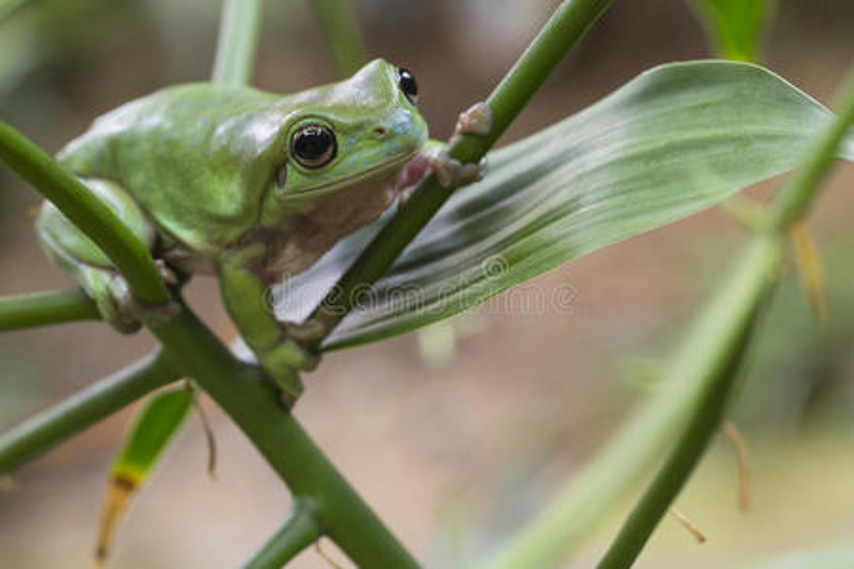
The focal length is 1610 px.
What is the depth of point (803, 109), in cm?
20.2
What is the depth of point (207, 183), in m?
0.276
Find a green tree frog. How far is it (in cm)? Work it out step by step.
Pixel: (245, 192)
Opposite edges: (48, 249), (424, 135)
Size in the image = sqrt((424 - 48)^2 + (249 - 135)^2) = 393 px
Real size ≈ 6.5 cm
Depth = focal length * real size / size in the image = 1610 * 6.5 / 393 = 26.6 cm
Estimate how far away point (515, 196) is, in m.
0.222
